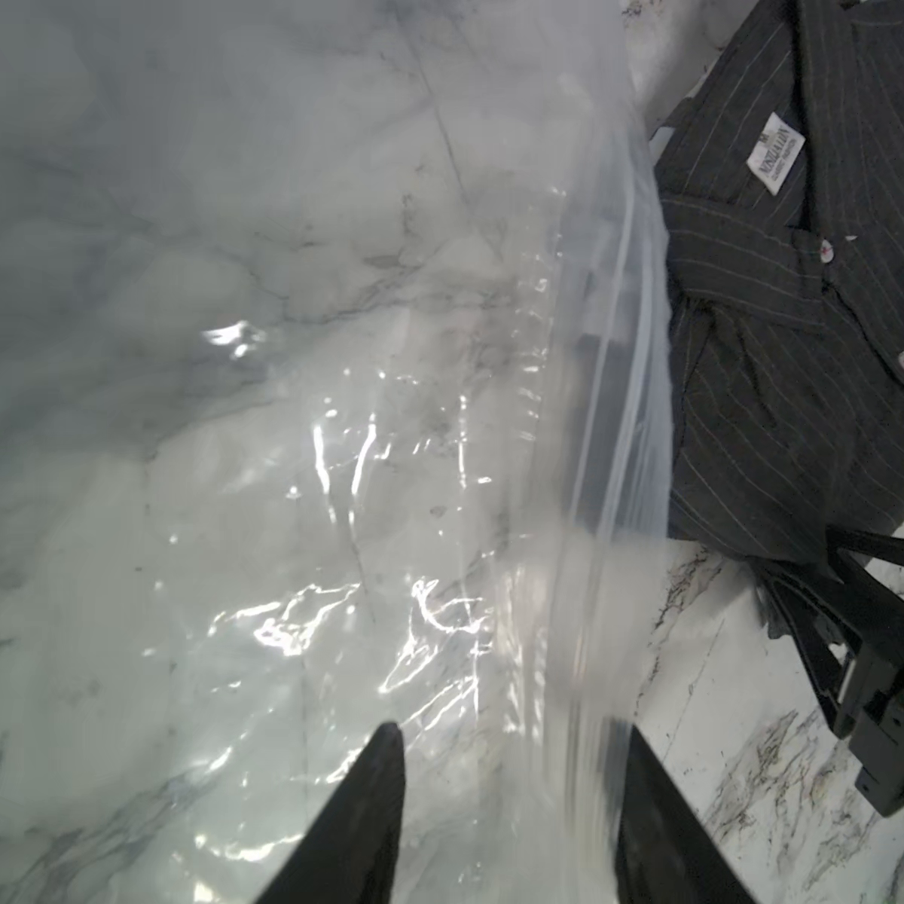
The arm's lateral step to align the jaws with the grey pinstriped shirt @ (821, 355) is 167 mm to the right.
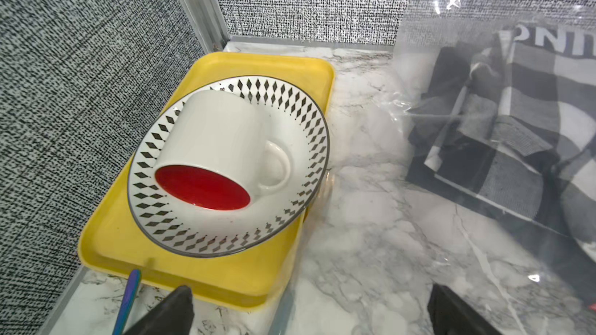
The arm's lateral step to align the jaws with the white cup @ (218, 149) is 70 mm to the left.
